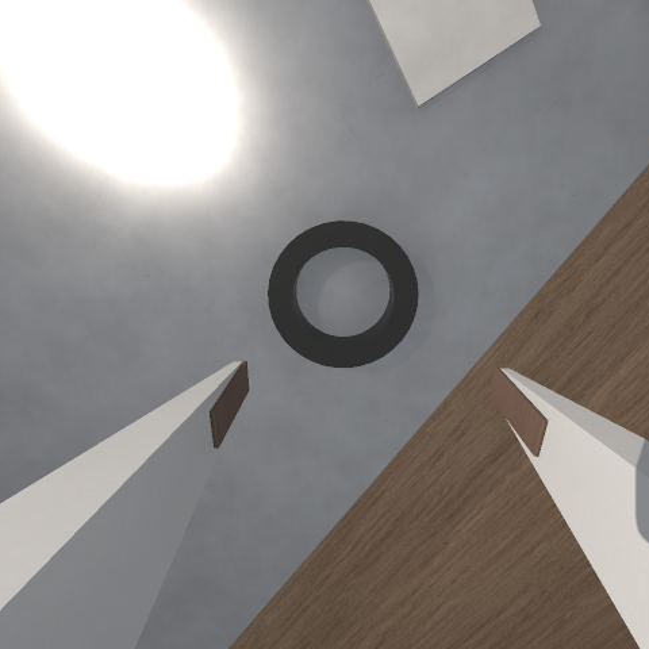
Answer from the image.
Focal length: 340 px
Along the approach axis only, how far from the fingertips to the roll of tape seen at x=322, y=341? 5.2 in
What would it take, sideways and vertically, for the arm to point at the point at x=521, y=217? 4.9 in to the right and 2.1 in up
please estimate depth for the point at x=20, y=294 10.7 in
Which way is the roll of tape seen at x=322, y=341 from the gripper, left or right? Left
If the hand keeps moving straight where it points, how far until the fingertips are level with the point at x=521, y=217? 6.3 in
